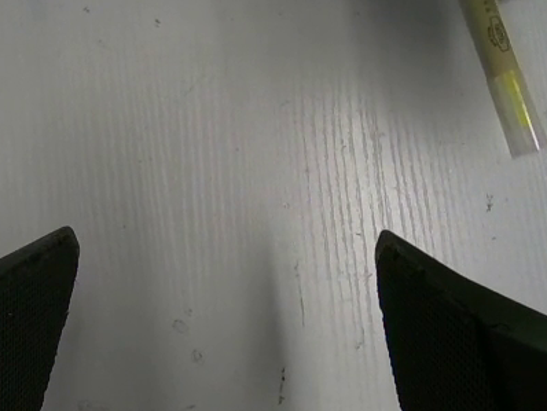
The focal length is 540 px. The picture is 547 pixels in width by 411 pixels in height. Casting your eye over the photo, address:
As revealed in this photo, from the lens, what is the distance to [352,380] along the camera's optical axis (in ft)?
0.803

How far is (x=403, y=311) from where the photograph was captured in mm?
126

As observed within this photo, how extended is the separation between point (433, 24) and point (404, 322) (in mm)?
180

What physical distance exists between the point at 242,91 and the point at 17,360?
17.0 cm

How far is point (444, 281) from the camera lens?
4.31 inches

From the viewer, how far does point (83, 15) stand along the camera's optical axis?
25.2 cm

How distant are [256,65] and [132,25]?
0.063m

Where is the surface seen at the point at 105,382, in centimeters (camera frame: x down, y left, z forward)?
(8.0, 7.6, 24.1)

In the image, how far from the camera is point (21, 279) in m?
0.111

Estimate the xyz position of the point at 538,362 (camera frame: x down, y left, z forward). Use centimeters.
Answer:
(2.0, -3.3, 7.0)

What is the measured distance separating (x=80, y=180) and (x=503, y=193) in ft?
0.644

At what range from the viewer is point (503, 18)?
259 mm

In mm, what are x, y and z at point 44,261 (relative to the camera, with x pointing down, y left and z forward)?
(13, 54, 124)

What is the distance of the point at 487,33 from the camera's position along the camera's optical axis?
25.1cm

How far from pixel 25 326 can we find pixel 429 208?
187 millimetres

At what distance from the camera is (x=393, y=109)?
0.832ft

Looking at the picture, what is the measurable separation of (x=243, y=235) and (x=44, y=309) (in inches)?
5.09

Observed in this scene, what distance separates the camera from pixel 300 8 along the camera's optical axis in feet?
0.838
